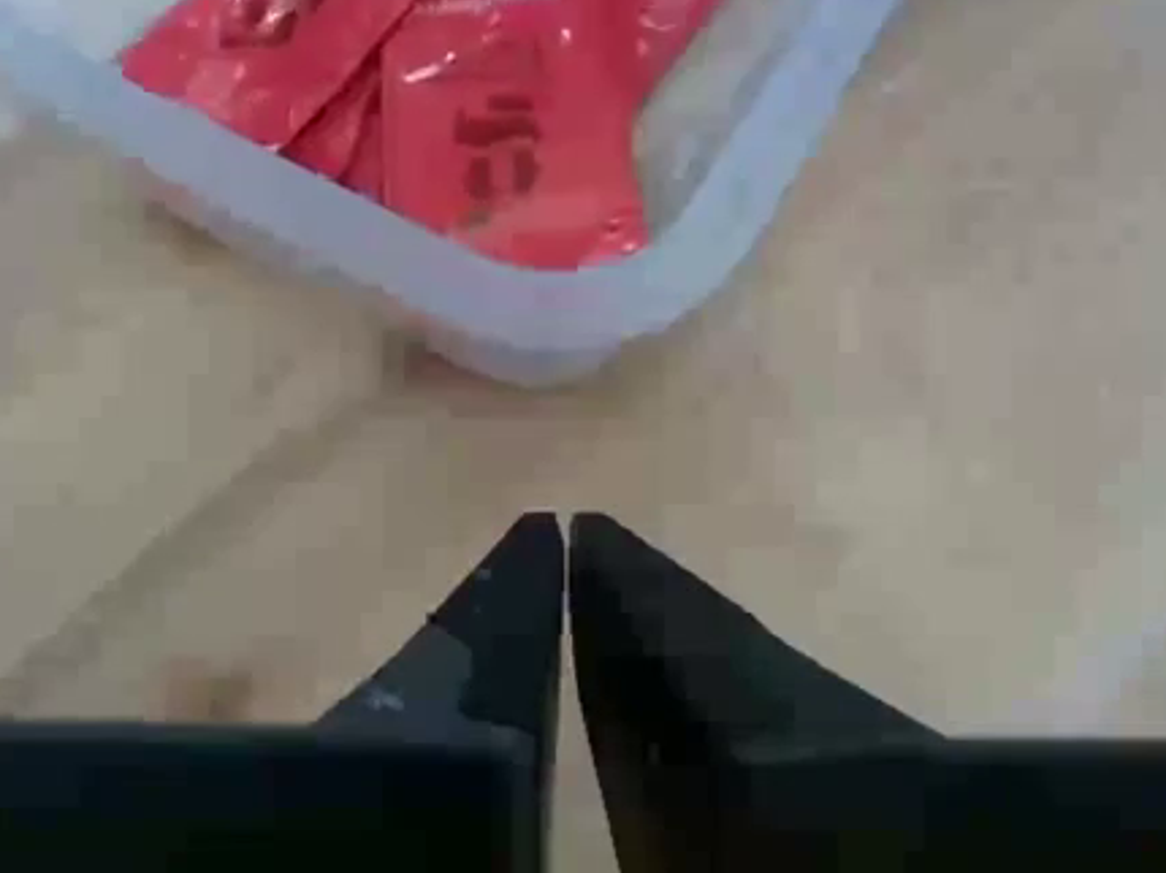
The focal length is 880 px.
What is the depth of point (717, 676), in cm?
6.3
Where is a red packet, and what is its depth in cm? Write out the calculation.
Pixel: (511, 98)
Edges: (380, 88), (632, 79)
Apparent span = √((632 − 380)² + (88 − 79)²) = 252 px
Real span ≈ 5.5 cm
Depth = focal length × real span / apparent span = 880 × 5.5 / 252 = 19.2 cm
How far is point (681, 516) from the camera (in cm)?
16.5
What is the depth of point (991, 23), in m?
0.201
